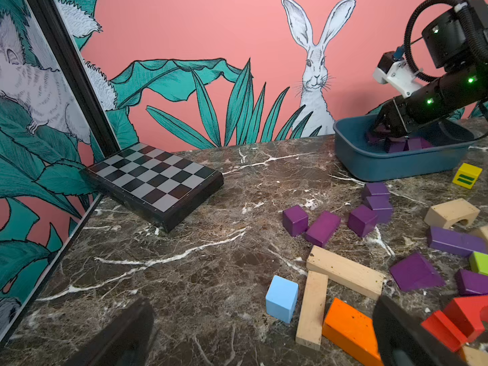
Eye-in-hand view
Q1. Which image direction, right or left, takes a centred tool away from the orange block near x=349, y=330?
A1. Left

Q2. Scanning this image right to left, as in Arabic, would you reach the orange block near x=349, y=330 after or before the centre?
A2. Before

